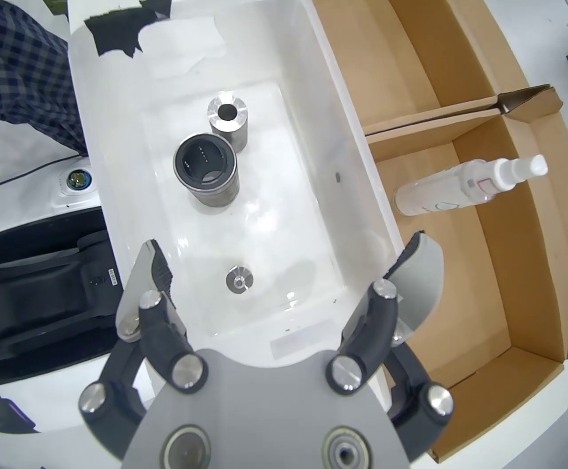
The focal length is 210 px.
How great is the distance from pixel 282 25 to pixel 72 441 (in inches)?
33.16

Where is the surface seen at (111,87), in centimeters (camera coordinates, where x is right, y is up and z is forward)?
(-15.7, 13.3, 19.2)

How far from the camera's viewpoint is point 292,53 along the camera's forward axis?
0.208 metres

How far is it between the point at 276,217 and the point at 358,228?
9.2 centimetres

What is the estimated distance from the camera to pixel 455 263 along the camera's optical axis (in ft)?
0.866

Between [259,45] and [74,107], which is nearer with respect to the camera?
[259,45]

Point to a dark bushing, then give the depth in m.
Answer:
(206, 171), 0.235 m

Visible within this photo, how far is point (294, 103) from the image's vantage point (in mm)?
243

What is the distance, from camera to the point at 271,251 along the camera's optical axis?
242 mm

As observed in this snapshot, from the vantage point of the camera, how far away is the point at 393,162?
26.5cm

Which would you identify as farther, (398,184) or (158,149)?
(398,184)

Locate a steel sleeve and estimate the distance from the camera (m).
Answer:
[228, 118], 0.204 m

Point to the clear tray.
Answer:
[329,133]

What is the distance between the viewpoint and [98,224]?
498 mm

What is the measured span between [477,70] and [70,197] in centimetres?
70.9

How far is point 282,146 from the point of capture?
0.832 feet

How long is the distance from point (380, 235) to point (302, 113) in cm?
15.8

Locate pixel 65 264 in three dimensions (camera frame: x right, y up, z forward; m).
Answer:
(-0.508, -0.092, 0.490)

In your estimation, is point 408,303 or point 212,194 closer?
point 408,303

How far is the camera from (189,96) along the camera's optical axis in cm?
24.3
